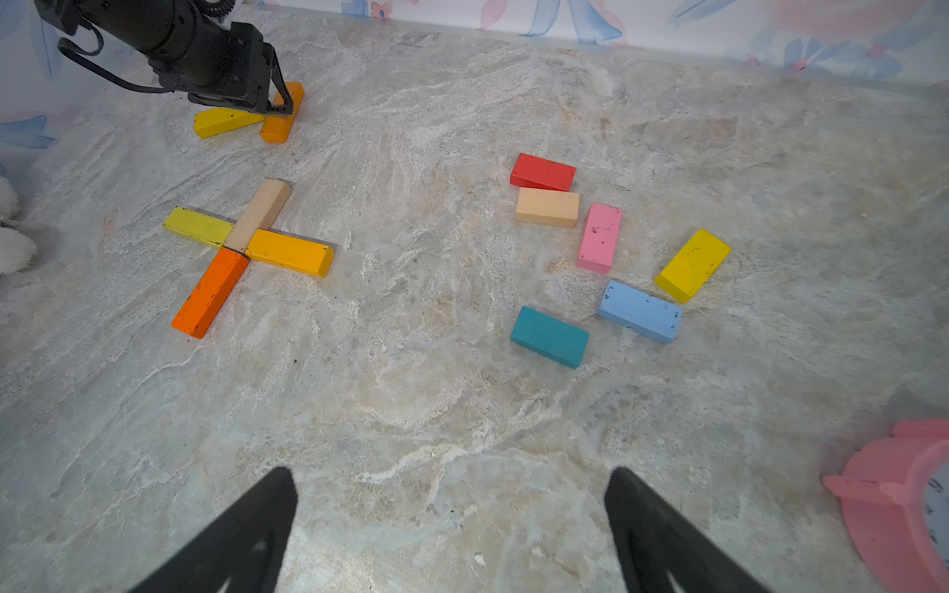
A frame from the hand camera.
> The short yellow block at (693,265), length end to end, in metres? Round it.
My estimate is 0.07 metres.
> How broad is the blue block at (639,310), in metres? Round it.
My estimate is 0.03 metres.
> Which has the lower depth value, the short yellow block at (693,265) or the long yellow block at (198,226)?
The short yellow block.
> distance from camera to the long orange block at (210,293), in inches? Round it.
It's about 13 inches away.
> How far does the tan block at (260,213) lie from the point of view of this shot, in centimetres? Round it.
About 37 centimetres from the camera.
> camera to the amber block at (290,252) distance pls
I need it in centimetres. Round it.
Roughly 34 centimetres from the viewpoint.
